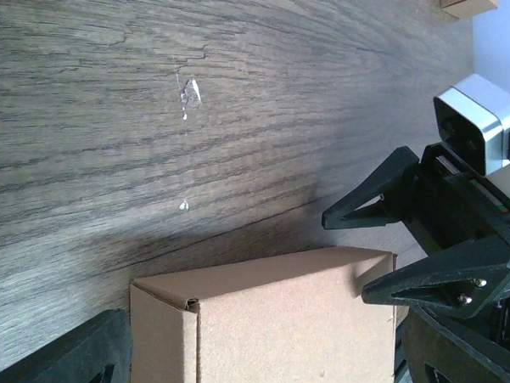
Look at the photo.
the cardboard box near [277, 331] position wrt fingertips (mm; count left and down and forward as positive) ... [-5, +47, +45]
